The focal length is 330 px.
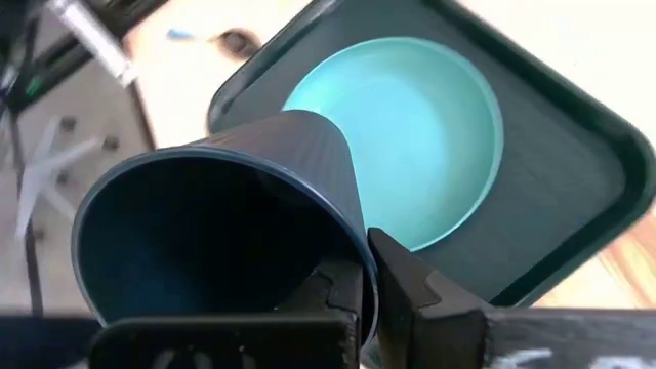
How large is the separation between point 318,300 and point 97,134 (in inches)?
82.49

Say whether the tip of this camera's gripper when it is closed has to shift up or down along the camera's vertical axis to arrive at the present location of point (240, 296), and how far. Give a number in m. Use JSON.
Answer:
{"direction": "down", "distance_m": 0.028}

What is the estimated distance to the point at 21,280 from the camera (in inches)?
66.44

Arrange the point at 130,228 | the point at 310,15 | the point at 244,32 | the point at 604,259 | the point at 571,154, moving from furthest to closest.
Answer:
the point at 244,32 > the point at 310,15 > the point at 571,154 > the point at 604,259 > the point at 130,228

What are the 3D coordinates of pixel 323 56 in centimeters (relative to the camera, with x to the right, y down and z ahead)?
(-1.6, -17.6, 45.3)

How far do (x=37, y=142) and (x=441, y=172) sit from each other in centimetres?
235.4

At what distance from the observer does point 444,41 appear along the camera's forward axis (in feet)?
1.331

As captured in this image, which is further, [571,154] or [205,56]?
[205,56]

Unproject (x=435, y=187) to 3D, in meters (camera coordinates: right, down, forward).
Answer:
(0.110, 0.002, 0.365)

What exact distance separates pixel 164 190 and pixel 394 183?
0.288 m

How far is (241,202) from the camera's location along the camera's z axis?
172mm

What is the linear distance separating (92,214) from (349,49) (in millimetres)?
361

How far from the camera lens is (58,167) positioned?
1.760 meters

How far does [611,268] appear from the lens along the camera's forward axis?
30.3 centimetres

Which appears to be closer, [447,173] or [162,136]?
[447,173]

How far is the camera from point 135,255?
115mm

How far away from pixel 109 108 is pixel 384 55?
6.105 ft

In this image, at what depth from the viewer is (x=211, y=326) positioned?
0.034 metres

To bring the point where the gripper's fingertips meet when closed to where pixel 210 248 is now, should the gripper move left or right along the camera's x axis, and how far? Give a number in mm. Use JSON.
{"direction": "left", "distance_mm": 66}

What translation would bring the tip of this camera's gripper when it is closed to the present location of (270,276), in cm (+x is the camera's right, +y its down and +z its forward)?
(-4.0, 2.3, 4.3)

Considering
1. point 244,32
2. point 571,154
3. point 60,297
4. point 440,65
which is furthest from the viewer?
point 60,297

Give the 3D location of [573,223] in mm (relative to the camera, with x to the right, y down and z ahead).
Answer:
(234, 38, 322)

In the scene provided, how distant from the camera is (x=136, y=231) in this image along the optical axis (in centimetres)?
11.5

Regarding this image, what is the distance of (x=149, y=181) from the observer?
0.111m

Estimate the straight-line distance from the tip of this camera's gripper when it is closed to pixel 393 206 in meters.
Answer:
0.270

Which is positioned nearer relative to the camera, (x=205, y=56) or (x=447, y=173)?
(x=447, y=173)

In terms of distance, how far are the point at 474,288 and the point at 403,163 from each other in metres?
0.151
